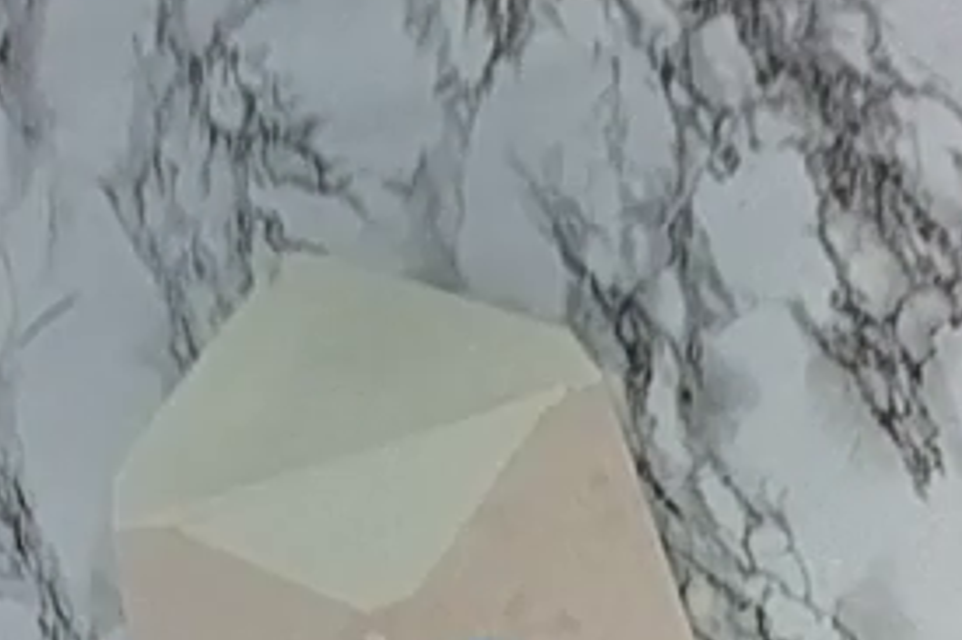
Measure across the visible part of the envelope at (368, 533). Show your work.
Real size: about 16.1 cm
Edge pixels: (123, 604), (631, 458)
Size in pixels = sqrt((631 - 123)^2 + (604 - 458)^2) = 529 px
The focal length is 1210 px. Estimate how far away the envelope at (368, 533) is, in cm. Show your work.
Depth = focal length * real size / size in pixels = 1210 * 16.1 / 529 = 36.8 cm
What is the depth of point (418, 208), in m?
0.402
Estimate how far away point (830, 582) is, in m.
0.328
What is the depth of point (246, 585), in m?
0.355
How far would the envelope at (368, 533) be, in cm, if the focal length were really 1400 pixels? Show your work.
Depth = focal length * real size / size in pixels = 1400 * 16.1 / 529 = 42.6 cm
